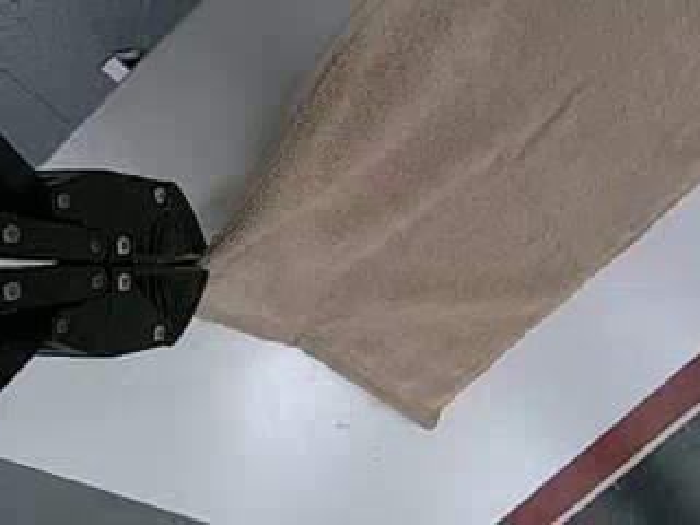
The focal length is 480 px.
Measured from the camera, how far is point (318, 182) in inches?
10.94

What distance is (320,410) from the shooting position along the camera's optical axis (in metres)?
0.379

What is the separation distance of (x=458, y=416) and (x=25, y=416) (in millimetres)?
339

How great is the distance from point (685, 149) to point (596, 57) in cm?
13.0

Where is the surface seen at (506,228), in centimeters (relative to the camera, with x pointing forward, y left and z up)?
(34.7, -11.6, 2.5)

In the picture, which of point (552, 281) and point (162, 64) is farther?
point (552, 281)

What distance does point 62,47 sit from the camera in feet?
2.929

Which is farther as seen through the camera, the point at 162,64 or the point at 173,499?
the point at 173,499

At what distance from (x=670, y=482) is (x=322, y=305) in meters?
3.641

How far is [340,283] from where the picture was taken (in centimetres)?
32.0

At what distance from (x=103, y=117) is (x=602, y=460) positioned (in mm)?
2914

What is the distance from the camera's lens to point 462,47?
0.271 metres

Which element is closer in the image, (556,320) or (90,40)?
(556,320)

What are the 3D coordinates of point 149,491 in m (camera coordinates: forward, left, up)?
(0.360, 0.150, -0.172)

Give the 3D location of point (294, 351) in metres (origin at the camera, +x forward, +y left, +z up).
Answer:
(0.341, 0.039, -0.063)

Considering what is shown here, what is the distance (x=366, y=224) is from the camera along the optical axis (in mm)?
302

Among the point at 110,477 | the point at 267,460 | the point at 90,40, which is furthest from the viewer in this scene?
the point at 90,40

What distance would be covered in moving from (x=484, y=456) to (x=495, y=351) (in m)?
0.150

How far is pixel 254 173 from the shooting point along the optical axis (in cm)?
27.0

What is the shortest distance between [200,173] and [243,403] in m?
0.175

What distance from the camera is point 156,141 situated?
0.246m

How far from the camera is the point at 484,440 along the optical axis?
47.8 centimetres

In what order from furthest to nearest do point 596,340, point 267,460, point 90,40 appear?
point 90,40 → point 596,340 → point 267,460
